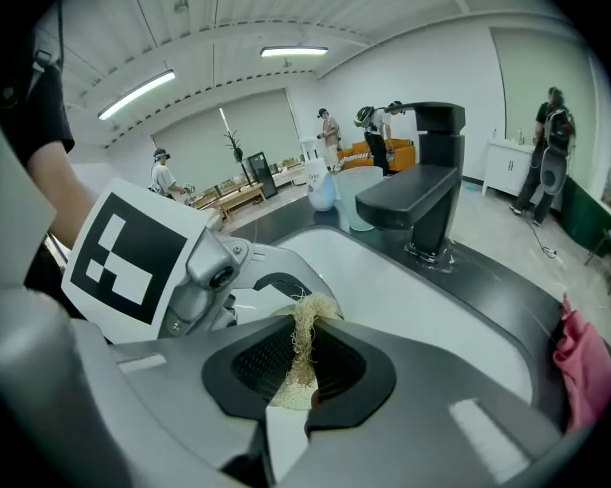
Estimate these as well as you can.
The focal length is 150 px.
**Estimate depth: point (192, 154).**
The depth is 2.71 m.

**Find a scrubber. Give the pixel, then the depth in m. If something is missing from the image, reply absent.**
(305, 328), 0.09 m

